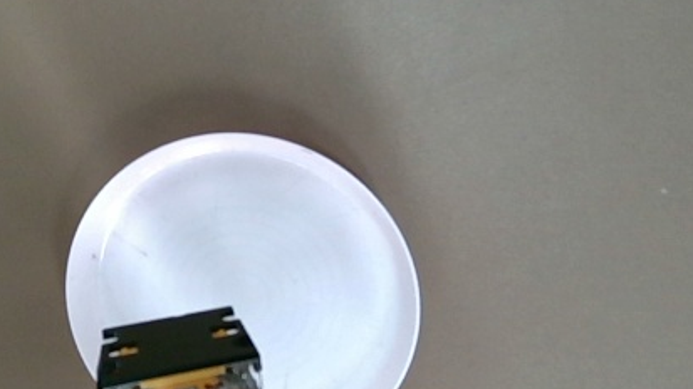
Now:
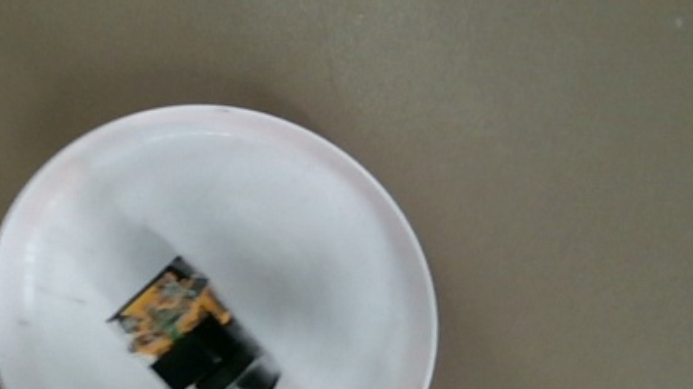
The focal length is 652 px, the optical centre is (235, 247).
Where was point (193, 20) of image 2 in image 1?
[303, 70]
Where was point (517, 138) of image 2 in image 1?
[518, 236]
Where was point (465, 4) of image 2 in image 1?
[514, 125]
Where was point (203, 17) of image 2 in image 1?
[312, 70]
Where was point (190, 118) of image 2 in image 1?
[278, 147]
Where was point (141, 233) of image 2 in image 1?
[209, 218]
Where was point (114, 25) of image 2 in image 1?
[240, 53]
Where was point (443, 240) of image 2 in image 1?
[437, 293]
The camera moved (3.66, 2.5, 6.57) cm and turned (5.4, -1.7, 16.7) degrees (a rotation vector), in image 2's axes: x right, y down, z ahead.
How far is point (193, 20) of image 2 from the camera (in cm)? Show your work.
Same point in image 1: (303, 70)
Lens distortion: small
Without the rotation = (303, 70) rotated by (-5.4, 1.7, -16.7) degrees = (277, 119)
Shift in y = 119 − 20 = 99 px
Pixels from centre = 119 − 247 = -128 px
Depth = (focal length × move down − pixels from centre × move ahead) / shift = (652 × 2.5 − (-128) × 6.57) / 99 = (1630 − (-840.96)) / 99 = 2470.96 / 99 = 25.0 cm
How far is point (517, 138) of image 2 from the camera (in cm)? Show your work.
Same point in image 1: (518, 236)
Lens distortion: small
Without the rotation = (518, 236) rotated by (-5.4, 1.7, -16.7) degrees = (534, 212)
Shift in y = 212 − 138 = 74 px
Pixels from centre = 212 − 247 = -35 px
Depth = (focal length × move down − pixels from centre × move ahead) / shift = (652 × 2.5 − (-35) × 6.57) / 74 = (1630 − (-229.95)) / 74 = 1859.95 / 74 = 25.1 cm
